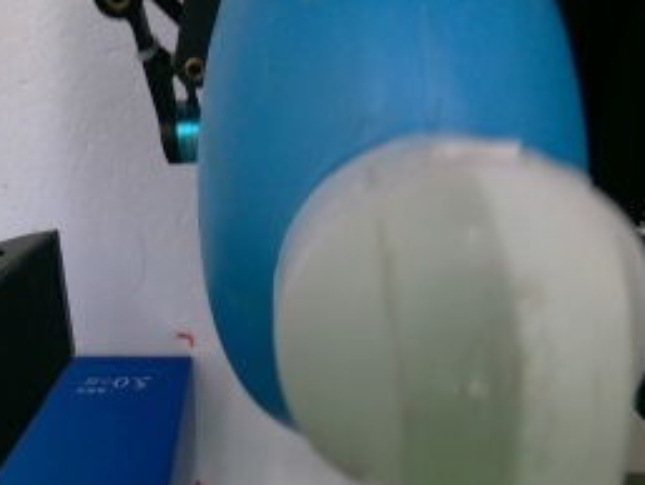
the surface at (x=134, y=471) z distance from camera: 20 centimetres
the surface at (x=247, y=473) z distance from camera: 32 centimetres
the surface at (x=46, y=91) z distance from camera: 25 centimetres
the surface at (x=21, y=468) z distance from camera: 20 centimetres
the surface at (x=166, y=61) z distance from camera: 13 centimetres
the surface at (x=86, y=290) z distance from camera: 28 centimetres
